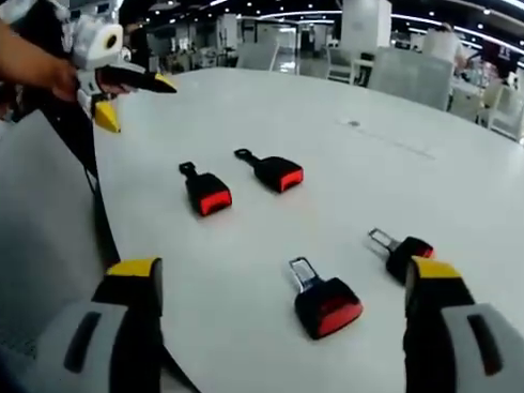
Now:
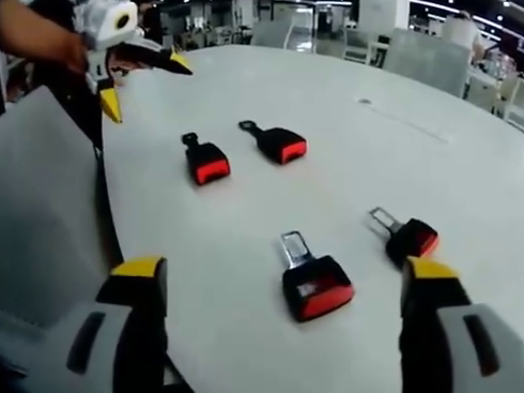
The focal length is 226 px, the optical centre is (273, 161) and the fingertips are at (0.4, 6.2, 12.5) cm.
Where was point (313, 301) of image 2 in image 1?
[326, 320]
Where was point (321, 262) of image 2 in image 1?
[330, 284]
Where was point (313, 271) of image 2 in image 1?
[324, 293]
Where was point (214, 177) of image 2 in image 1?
[217, 208]
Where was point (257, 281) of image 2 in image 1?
[269, 306]
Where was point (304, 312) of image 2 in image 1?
[318, 330]
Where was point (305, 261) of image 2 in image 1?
[314, 284]
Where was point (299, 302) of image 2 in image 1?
[314, 322]
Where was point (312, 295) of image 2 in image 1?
[325, 314]
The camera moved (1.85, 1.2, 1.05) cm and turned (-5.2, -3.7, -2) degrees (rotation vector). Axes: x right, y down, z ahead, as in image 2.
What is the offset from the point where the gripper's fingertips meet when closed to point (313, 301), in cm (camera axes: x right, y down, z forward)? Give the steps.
Match in image 1: (326, 320)
Lens distortion: too large to triangulate
Depth by eye ≈ 14.3 cm
Right of the camera ≈ 3.0 cm
Down from the camera ≈ 10.5 cm
Offset = (right, down, depth) − fingertips = (3.0, 10.5, 14.3) − (0.4, 6.2, 12.5) = (2.6, 4.3, 1.8) cm
Is that point where the fingertips would close? no
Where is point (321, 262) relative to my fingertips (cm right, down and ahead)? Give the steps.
Match in image 1: (330, 284)
Lens distortion: too large to triangulate
Depth by eye ≈ 17.1 cm
Right of the camera ≈ 3.9 cm
Down from the camera ≈ 8.4 cm
Offset = (right, down, depth) − fingertips = (3.9, 8.4, 17.1) − (0.4, 6.2, 12.5) = (3.5, 2.2, 4.6) cm
Is that point where the fingertips would close? no
